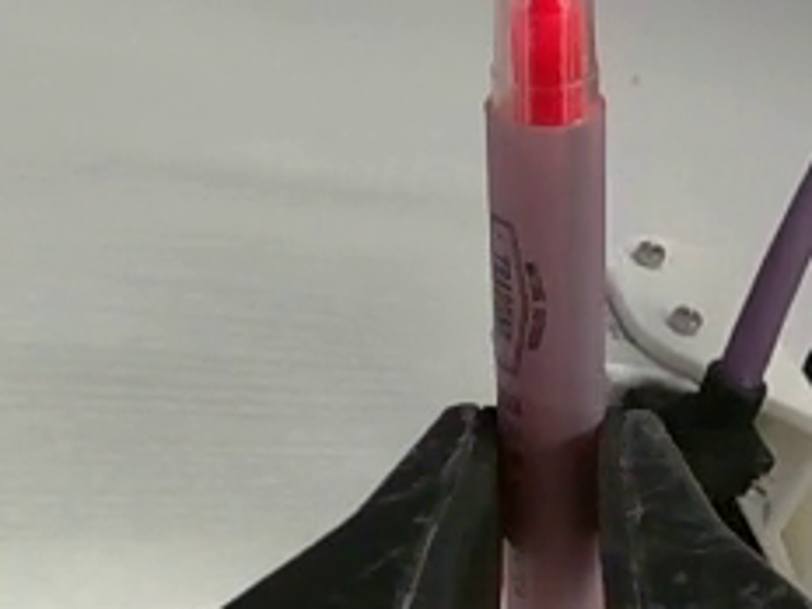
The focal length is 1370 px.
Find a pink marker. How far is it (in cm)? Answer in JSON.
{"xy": [544, 232], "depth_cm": 12.5}
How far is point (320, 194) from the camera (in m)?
0.451
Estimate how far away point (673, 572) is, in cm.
9.5
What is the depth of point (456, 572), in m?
0.099
